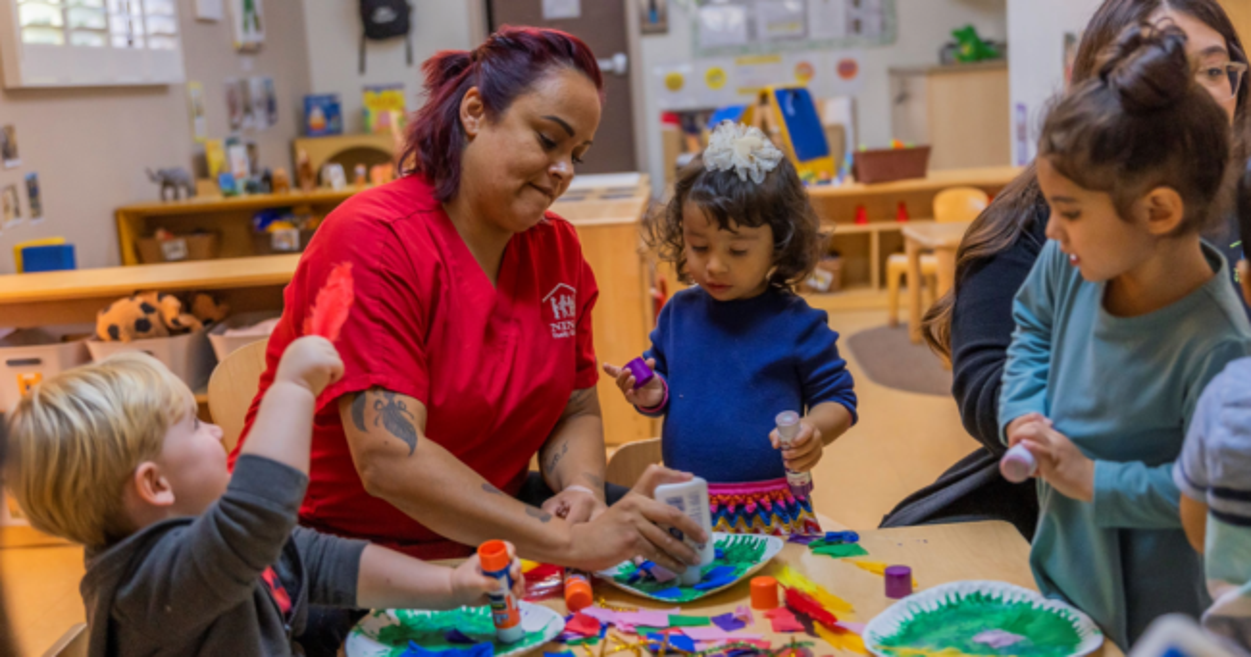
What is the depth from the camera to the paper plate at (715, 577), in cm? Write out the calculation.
Opposite edges: (623, 590), (782, 540)
True span across the line of sight ~ 20.8 cm
Span in the image = sqrt((782 - 623)**2 + (590 - 540)**2) = 167 px
Focal length ~ 1050 px
Distance from the camera = focal length * true span / span in the image = 1050 * 20.8 / 167 = 130.8 cm
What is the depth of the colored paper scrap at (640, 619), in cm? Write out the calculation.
Opposite edges: (617, 616), (668, 619)
True span across the line of sight ~ 5.9 cm
Span in the image = sqrt((668 - 617)**2 + (619 - 616)**2) = 51 px
Distance from the camera = focal length * true span / span in the image = 1050 * 5.9 / 51 = 121.5 cm
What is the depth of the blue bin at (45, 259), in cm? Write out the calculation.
Opposite edges: (20, 259), (76, 256)
True span across the line of sight ~ 18.7 cm
Span in the image = sqrt((76 - 20)**2 + (259 - 256)**2) = 56 px
Distance from the camera = focal length * true span / span in the image = 1050 * 18.7 / 56 = 350.6 cm
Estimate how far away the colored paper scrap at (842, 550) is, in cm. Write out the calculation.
Opposite edges: (812, 552), (866, 550)
True span across the line of sight ~ 6.9 cm
Span in the image = sqrt((866 - 812)**2 + (552 - 550)**2) = 54 px
Distance from the camera = focal length * true span / span in the image = 1050 * 6.9 / 54 = 134.2 cm
